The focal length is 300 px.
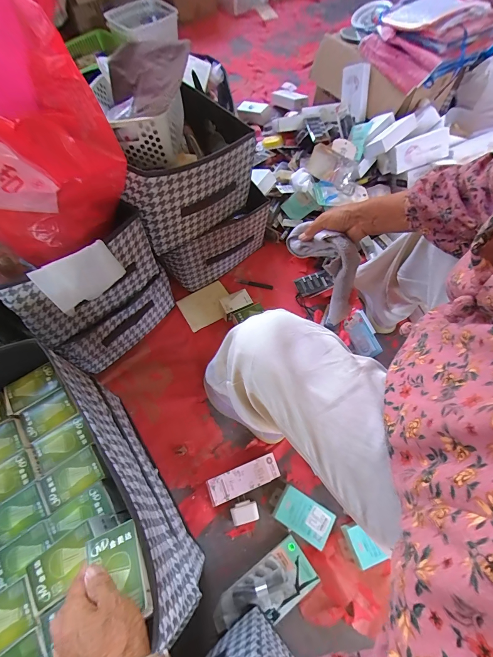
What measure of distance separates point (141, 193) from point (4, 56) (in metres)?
0.24

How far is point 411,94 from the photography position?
0.90 meters

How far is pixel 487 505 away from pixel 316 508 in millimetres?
564

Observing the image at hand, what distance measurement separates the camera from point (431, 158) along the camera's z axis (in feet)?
2.85

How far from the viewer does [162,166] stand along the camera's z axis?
61.1cm

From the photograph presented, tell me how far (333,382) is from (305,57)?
186.7cm

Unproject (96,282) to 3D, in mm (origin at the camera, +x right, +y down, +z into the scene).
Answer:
(-255, -79, 509)

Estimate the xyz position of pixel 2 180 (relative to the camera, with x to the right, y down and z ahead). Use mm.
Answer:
(-355, -215, 434)

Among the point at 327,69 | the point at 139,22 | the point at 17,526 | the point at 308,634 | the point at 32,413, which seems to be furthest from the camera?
the point at 139,22

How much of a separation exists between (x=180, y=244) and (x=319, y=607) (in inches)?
31.18

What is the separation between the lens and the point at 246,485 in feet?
2.07

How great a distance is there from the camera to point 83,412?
1.266 feet

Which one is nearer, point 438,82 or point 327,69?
point 438,82

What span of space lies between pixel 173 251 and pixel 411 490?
645mm

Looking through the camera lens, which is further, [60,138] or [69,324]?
[69,324]

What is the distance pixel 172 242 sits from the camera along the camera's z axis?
0.66 meters

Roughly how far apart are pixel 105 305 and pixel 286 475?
53.8 cm

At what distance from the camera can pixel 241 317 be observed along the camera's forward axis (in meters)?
0.79

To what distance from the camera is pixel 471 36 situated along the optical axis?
2.838ft

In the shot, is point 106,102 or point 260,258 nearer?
point 106,102

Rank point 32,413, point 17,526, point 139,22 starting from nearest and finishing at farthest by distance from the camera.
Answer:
point 17,526 < point 32,413 < point 139,22

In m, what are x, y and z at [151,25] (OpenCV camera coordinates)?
(-0.465, -1.482, 1.461)

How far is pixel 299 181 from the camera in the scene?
84.8 cm
